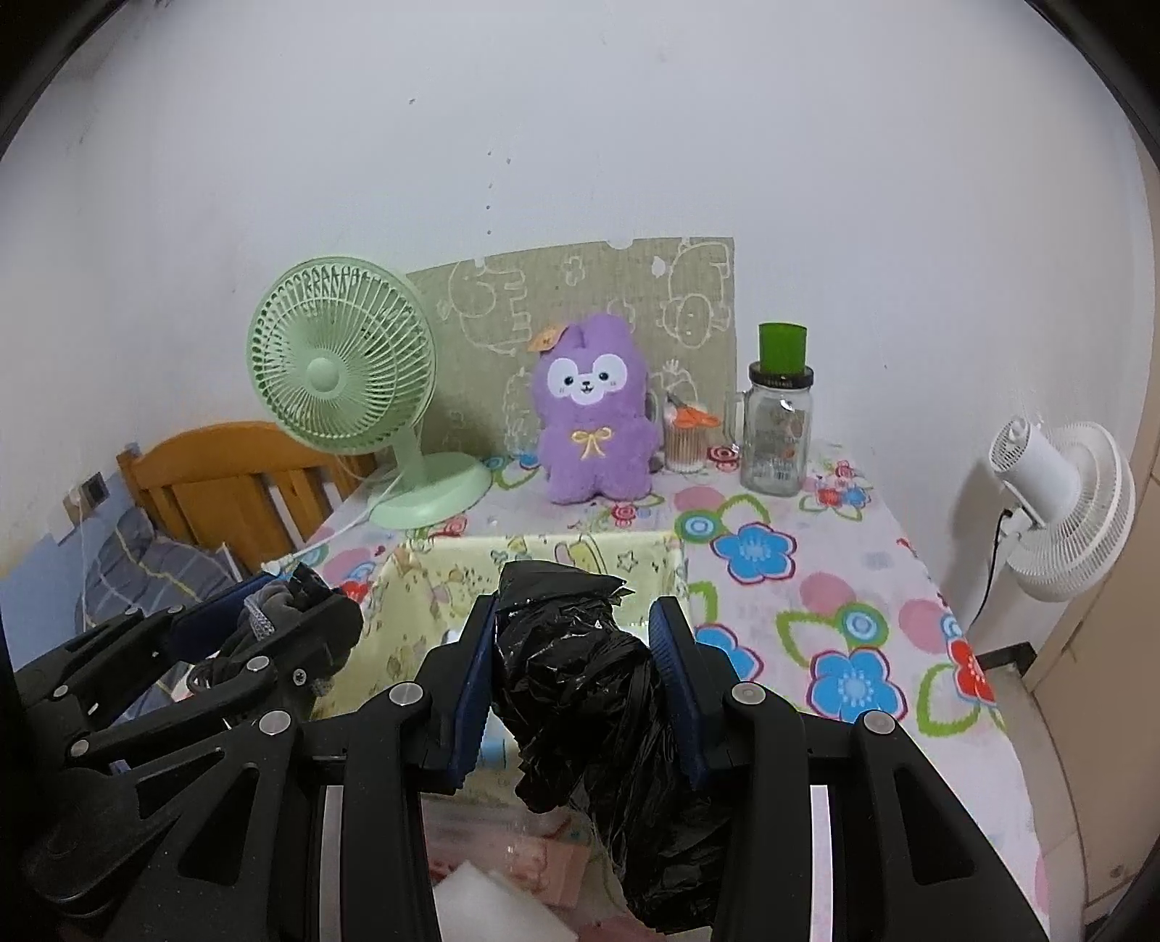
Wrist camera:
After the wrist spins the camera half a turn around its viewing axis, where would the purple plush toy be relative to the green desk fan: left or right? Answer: Left.
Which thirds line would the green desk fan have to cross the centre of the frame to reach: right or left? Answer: Right.
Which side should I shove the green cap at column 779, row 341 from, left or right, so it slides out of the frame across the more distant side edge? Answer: Right.
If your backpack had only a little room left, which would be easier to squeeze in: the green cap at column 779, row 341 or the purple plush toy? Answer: The green cap.
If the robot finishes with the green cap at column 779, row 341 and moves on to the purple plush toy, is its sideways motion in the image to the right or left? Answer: Left.
